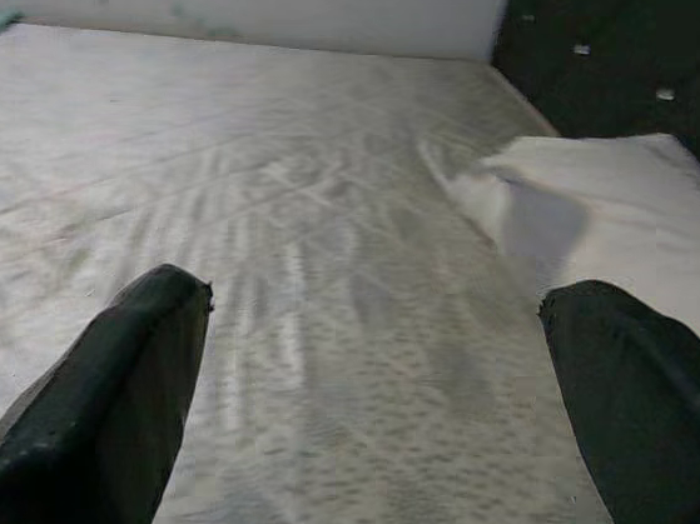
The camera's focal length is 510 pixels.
Between the spot at pixel column 440, row 368 and the spot at pixel column 365, row 478, what's closest to the camera? the spot at pixel column 365, row 478
The spot at pixel column 68, row 384 and the spot at pixel column 269, row 290: how much farther off is the second one? No need to be exact. 22 in
How far is the spot at pixel column 483, row 134 to the spot at pixel column 269, row 290? No need to be exact. 26 in
please estimate depth for the spot at pixel column 680, row 335
No need to be exact. 3 in
